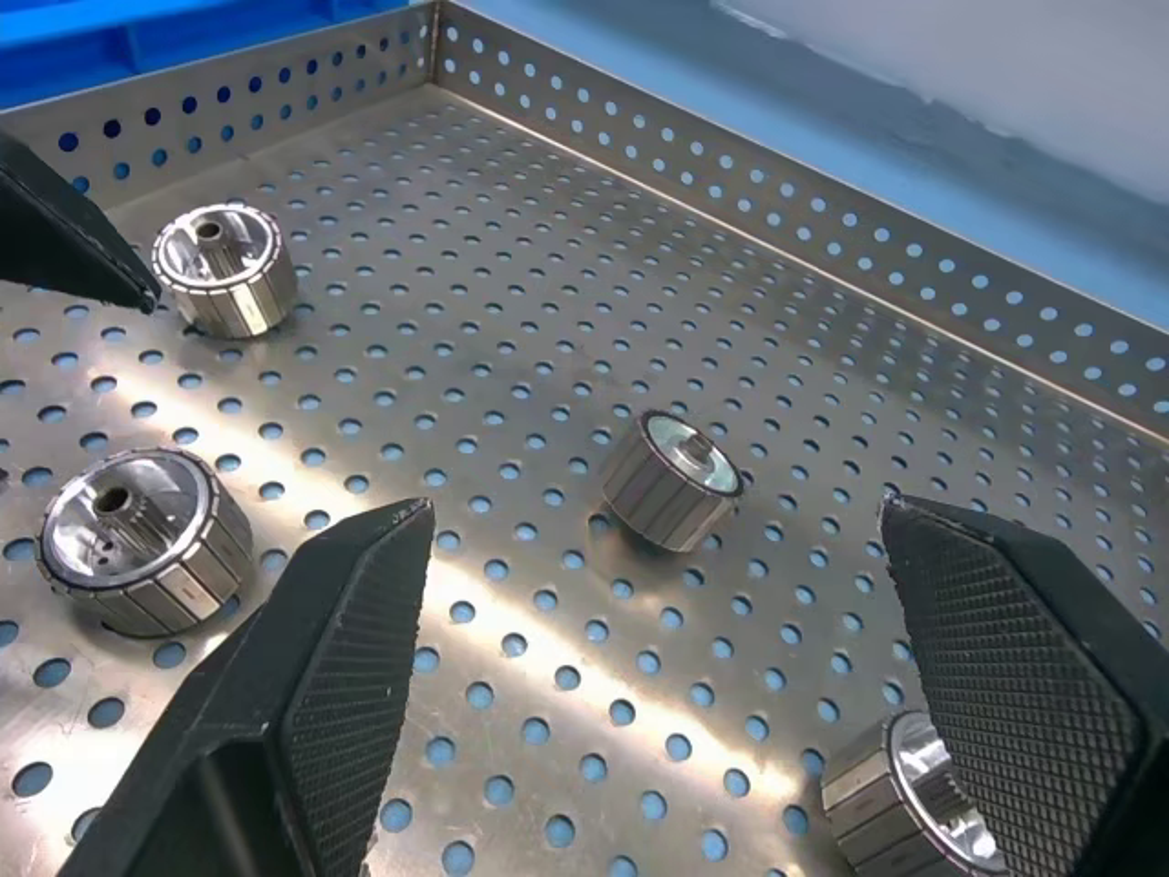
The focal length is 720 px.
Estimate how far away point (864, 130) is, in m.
0.488
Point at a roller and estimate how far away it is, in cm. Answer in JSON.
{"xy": [669, 481], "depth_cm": 20.4}
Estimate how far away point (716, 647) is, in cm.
20.6
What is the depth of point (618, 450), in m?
0.220
